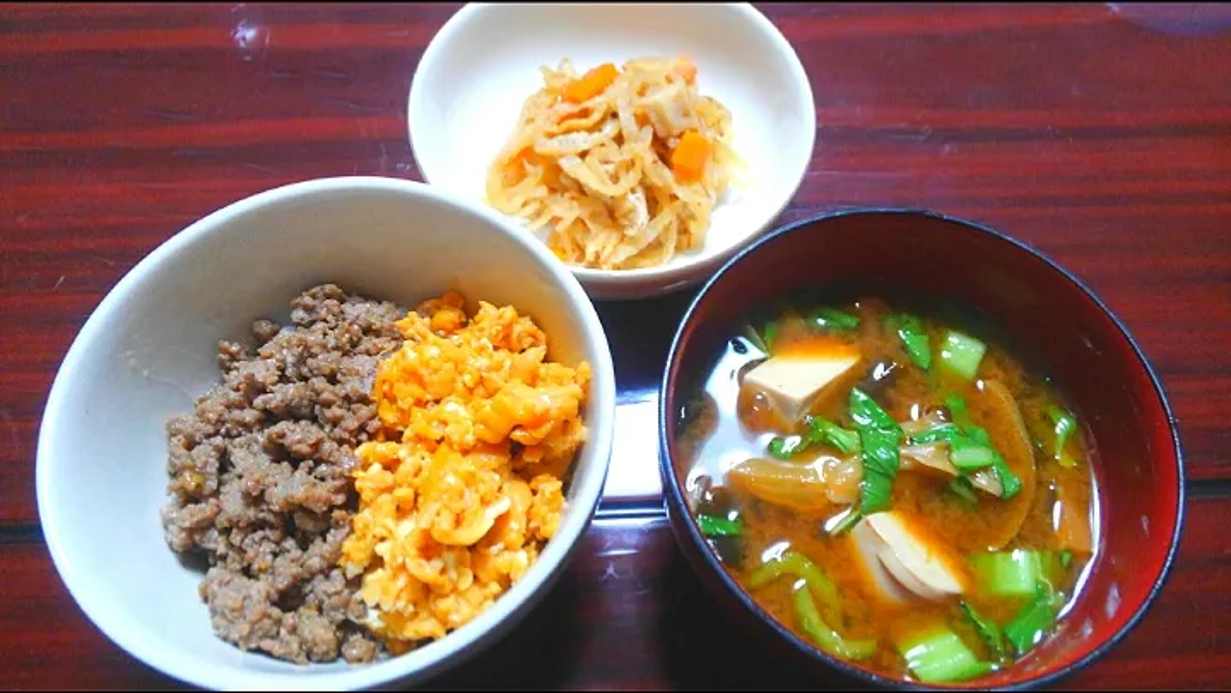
Determine whether the soup broth seen at x=891, y=486 is narrower than 40 millimeters.
A: No
B: Yes

A

Is it the shredded dried daikon seen at x=618, y=163 or the tofu cube seen at x=799, y=379 that's farther from the camera?
A: the shredded dried daikon
B: the tofu cube

A

How wide must the gripper open to fit around the scrambled egg seen at x=460, y=467?
A: 187 millimeters
B: 43 millimeters
C: 89 millimeters

B

the shredded dried daikon seen at x=618, y=163 how wide
A: 56 millimeters
B: 79 millimeters

A

